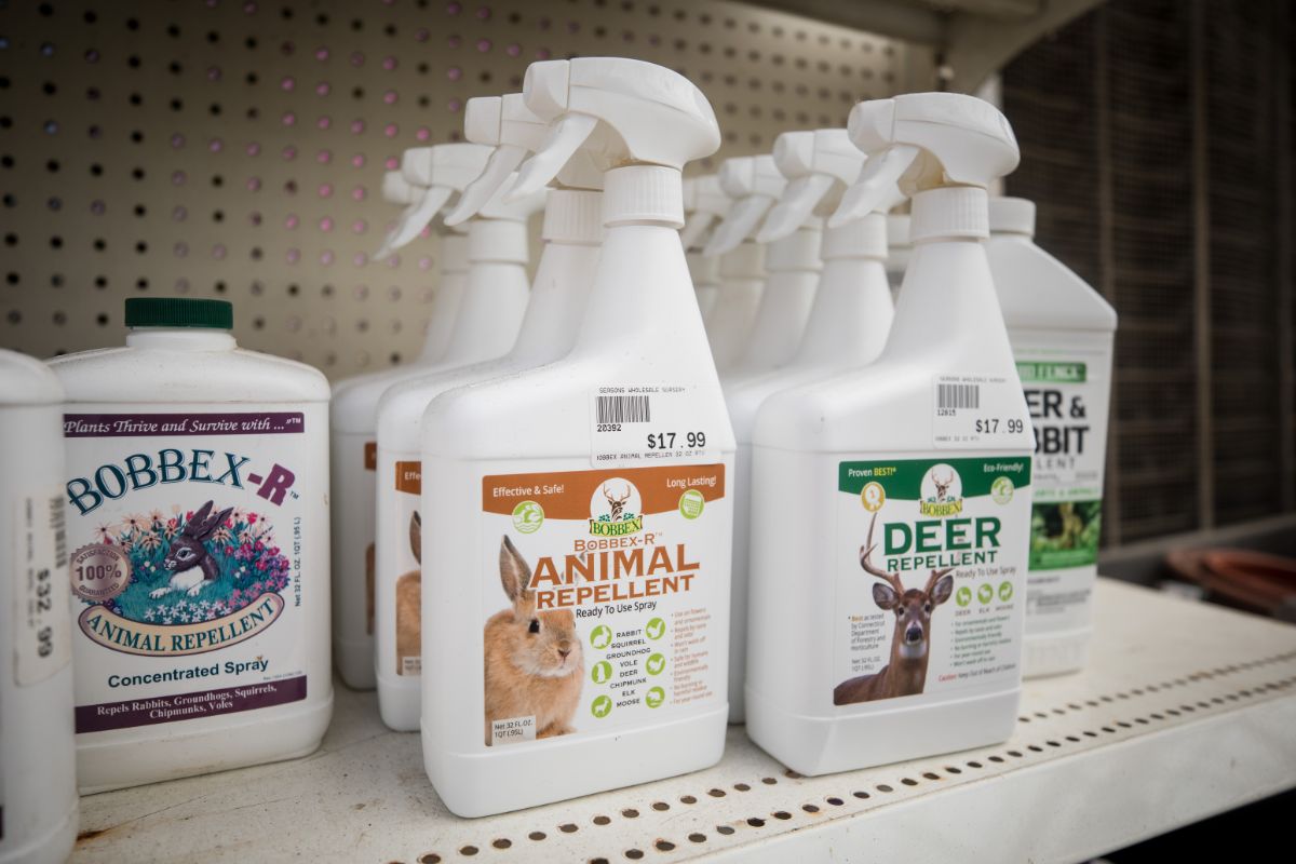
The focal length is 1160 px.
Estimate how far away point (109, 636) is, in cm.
42.4
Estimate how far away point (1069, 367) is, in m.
0.554
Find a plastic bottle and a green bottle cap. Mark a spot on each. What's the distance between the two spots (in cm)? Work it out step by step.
Plastic bottle: pixel (589, 498), depth ≈ 42.5 cm
Green bottle cap: pixel (179, 312), depth ≈ 43.0 cm
Gap across the image ≈ 16.7 cm
Depth gap = 43.0 - 42.5 = 0.5 cm
Straight-line distance = √(gap across the image² + depth gap²) = √(16.7² + 0.5²) = 16.7 cm
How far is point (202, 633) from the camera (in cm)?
43.6
